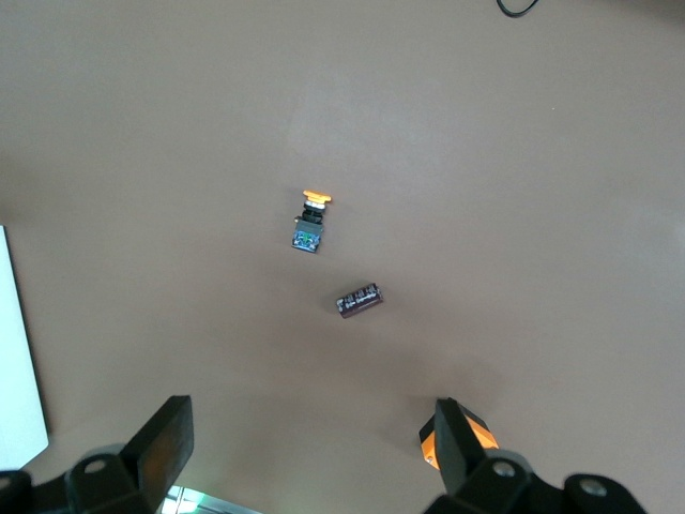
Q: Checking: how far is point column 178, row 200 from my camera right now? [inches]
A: roughly 23.1 in
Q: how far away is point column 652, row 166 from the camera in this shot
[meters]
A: roughly 0.551 m
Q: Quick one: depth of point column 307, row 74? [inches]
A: roughly 21.8 in
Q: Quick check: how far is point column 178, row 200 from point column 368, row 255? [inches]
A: roughly 11.1 in
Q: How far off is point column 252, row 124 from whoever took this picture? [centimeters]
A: roughly 56.6 cm
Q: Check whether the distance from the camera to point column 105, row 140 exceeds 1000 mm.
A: no
